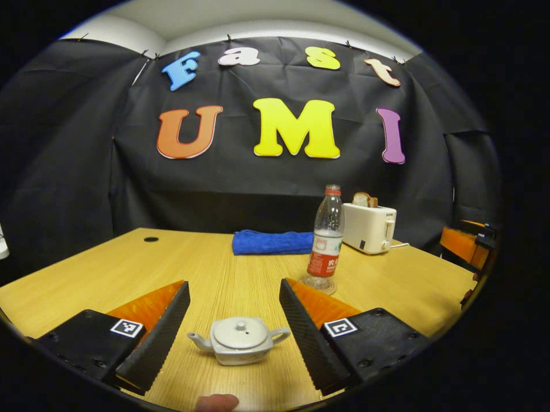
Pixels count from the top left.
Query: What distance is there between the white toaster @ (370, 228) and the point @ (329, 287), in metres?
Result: 0.261 metres
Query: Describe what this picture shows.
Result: A gripper's two jaws are held open around a small pale teapot on a wooden table, with a bottle, a blue cloth and a toaster behind it and colorful letters on a black backdrop.
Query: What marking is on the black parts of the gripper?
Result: Each side has a small square black-and-white marker on it.
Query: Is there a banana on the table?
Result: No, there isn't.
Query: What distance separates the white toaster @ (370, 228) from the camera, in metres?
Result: 0.477 metres
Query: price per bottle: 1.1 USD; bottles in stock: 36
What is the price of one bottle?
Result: 1.1 USD
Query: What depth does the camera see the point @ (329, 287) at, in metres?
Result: 0.309 metres
